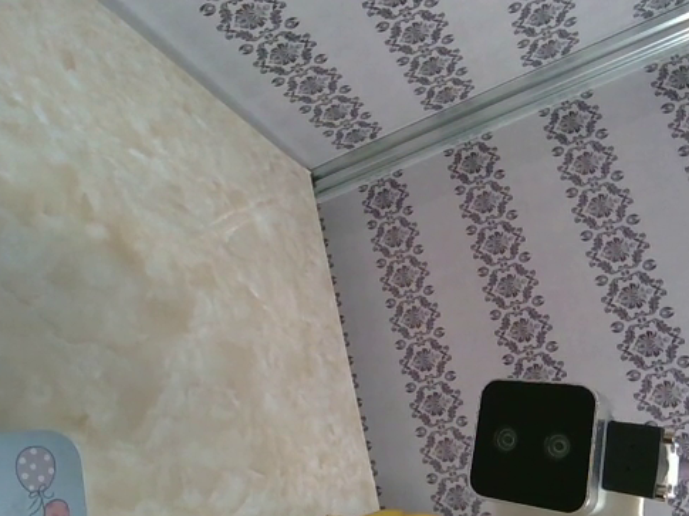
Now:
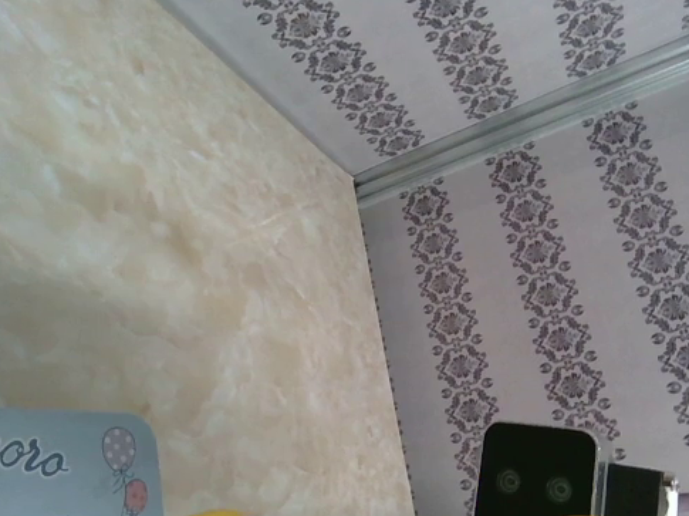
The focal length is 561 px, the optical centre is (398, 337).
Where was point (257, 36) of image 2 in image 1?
[201, 27]
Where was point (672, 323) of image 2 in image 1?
[630, 311]
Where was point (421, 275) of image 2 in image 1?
[382, 269]
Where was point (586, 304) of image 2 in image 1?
[546, 295]
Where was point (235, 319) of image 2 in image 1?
[182, 322]
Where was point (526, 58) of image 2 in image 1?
[480, 48]
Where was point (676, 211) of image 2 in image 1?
[633, 199]
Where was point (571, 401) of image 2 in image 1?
hidden
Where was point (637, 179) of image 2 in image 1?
[593, 169]
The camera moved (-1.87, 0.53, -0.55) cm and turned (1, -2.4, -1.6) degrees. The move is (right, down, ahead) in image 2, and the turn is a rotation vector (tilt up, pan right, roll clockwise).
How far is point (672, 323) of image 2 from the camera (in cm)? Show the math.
Same point in image 1: (630, 311)
Lens distortion: small
With the camera's turn undone = (630, 311) rotated by (-1, 2.4, 1.6) degrees = (658, 327)
Shift in x = 658 − 672 = -14 px
Pixels from centre = 658 − 398 = 260 px
Depth = (focal length × move right − pixels from centre × move ahead) ÷ shift = (561 × (-1.87) − 260 × (-0.55)) ÷ (-14) = (-1049.07 − (-143)) ÷ (-14) = -906.07 ÷ (-14) = 64.7 cm
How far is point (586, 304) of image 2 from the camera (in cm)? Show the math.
Same point in image 1: (546, 295)
Lens distortion: small
With the camera's turn undone = (546, 295) rotated by (-1, 2.4, 1.6) degrees = (572, 309)
Shift in x = 572 − 586 = -14 px
Pixels from centre = 572 − 398 = 174 px
Depth = (focal length × move right − pixels from centre × move ahead) ÷ shift = (561 × (-1.87) − 174 × (-0.55)) ÷ (-14) = (-1049.07 − (-95.7)) ÷ (-14) = -953.37 ÷ (-14) = 68.1 cm
